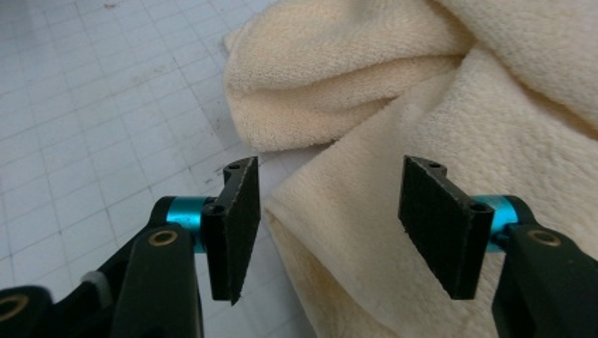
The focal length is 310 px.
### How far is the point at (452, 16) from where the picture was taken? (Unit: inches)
about 4.8 inches

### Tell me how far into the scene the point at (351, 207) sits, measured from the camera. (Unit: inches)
about 5.0 inches

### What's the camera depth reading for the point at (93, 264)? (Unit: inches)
about 5.9 inches

